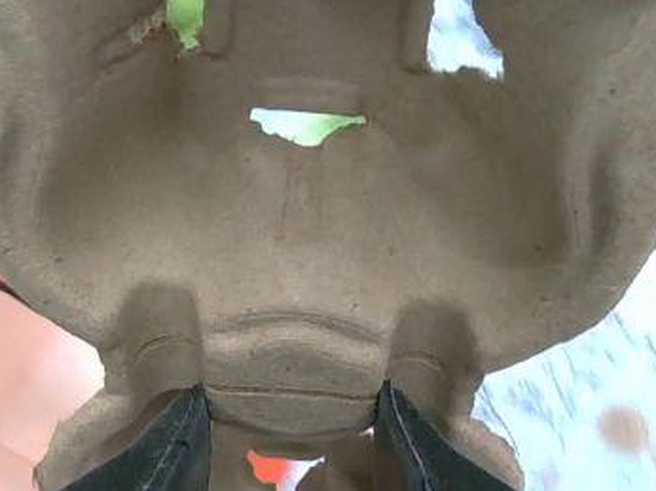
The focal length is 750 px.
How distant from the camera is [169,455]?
103 millimetres

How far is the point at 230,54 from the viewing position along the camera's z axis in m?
0.13

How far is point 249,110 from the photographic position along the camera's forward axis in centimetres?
14.0

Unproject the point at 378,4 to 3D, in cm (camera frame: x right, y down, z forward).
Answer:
(0.9, -4.1, 13.2)

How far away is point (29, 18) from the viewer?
98 millimetres

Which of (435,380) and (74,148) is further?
(435,380)

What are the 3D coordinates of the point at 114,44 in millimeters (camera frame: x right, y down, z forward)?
(-33, -31, 115)

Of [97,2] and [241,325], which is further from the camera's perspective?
[241,325]

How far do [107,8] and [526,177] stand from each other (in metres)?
0.07

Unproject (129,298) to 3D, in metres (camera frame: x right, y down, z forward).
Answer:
(-0.034, 0.009, 0.126)

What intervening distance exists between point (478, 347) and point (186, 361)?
2.06 inches

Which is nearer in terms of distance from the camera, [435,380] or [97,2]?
[97,2]

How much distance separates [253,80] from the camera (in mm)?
138

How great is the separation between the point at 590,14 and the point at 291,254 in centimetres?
6.1

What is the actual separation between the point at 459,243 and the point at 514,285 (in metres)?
0.01

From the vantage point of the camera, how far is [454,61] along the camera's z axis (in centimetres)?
69.9

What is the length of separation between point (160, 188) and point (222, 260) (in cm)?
1.7

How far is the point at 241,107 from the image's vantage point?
5.47 inches

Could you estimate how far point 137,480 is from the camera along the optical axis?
3.69 inches

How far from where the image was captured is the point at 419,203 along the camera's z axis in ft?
0.46

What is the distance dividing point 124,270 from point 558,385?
478mm
